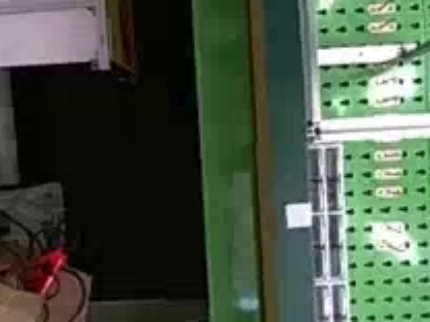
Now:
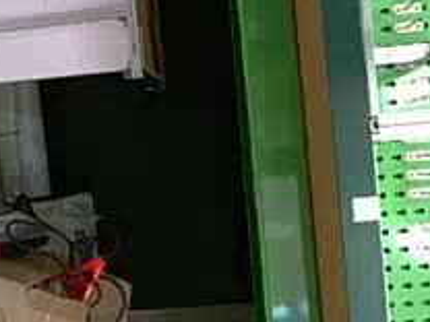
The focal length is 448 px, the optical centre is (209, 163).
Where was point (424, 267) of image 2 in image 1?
[387, 264]
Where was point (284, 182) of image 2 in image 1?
[232, 183]
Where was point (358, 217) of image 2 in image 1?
[292, 224]
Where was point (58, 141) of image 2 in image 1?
[28, 129]
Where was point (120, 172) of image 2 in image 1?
[90, 162]
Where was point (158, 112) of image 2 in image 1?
[129, 103]
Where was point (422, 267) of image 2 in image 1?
[385, 264]
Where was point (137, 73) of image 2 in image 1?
[104, 64]
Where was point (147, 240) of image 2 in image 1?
[116, 231]
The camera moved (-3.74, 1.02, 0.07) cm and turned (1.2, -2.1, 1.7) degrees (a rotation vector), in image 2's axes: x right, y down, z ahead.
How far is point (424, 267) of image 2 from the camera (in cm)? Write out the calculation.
Same point in image 1: (387, 264)
Lens distortion: small
With the camera's turn undone = (387, 264) rotated by (-1.2, 2.1, -1.7) degrees = (410, 270)
Disparity in x = 410 - 424 = -14 px
Pixels from centre = 410 - 209 = 201 px
Depth = (focal length × move right - pixels from centre × move ahead) / disparity = (448 × (-3.74) - 201 × 0.07) / (-14) = (-1675.52 - 14.07) / (-14) = -1689.59 / (-14) = 120.7 cm
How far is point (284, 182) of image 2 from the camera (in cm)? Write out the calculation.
Same point in image 1: (232, 183)
Lens distortion: small
With the camera's turn undone = (232, 183) rotated by (-1.2, 2.1, -1.7) degrees = (249, 192)
Disparity in x = 249 - 284 = -35 px
Pixels from centre = 249 - 209 = 40 px
Depth = (focal length × move right - pixels from centre × move ahead) / disparity = (448 × (-3.74) - 40 × 0.07) / (-35) = (-1675.52 - 2.8) / (-35) = -1678.32 / (-35) = 48.0 cm
